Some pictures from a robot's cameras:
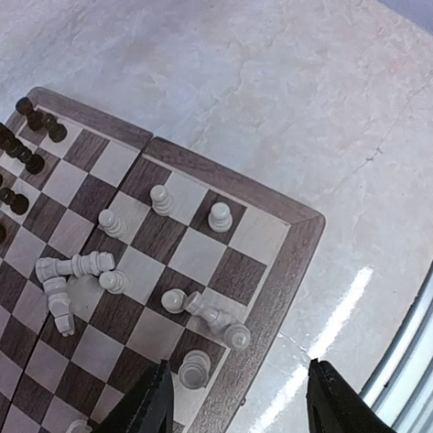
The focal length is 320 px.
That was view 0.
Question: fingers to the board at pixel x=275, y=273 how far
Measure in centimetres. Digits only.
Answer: 12

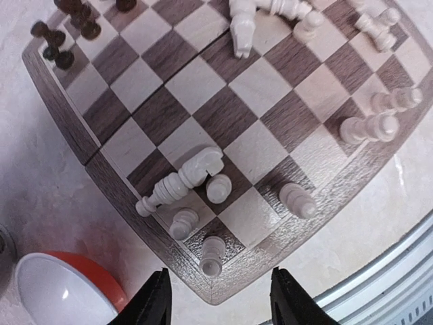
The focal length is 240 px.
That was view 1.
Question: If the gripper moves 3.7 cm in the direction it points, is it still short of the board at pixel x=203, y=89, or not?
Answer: Yes.

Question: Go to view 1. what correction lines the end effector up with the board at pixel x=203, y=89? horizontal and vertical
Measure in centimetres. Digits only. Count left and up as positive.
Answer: 1, 6

